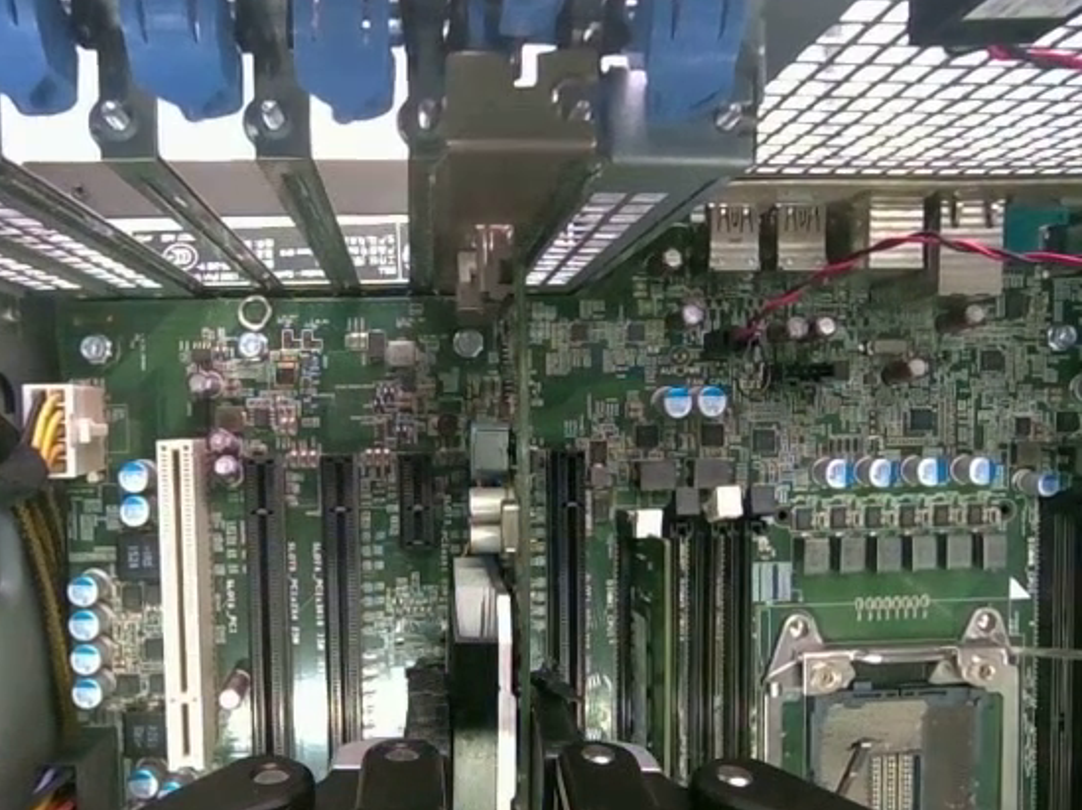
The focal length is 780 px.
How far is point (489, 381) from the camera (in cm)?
21.4
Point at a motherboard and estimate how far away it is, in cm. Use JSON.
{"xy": [769, 542], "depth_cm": 21.9}
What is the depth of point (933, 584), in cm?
22.2
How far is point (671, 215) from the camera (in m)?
0.136
